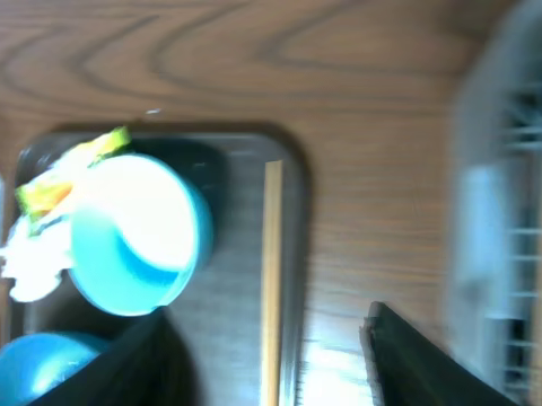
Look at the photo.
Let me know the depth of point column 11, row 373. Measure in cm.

The camera is 34.3cm from point column 11, row 373.

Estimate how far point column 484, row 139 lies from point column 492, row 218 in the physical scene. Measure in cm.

About 3.6cm apart.

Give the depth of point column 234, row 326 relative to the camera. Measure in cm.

Its depth is about 29.5cm.

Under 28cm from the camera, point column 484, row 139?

Yes

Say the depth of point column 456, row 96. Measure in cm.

Approximately 24.6cm.

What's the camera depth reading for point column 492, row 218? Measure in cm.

Estimated at 15.3cm.

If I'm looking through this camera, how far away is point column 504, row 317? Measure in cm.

Roughly 14.9cm from the viewpoint.

